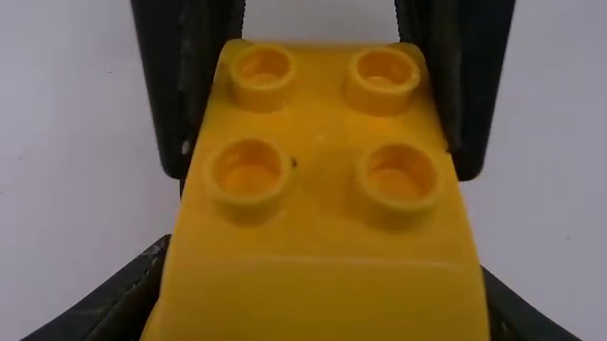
the yellow block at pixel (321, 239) from fingertips, gripper axes: 0.00 m right, 0.04 m up and 0.04 m back
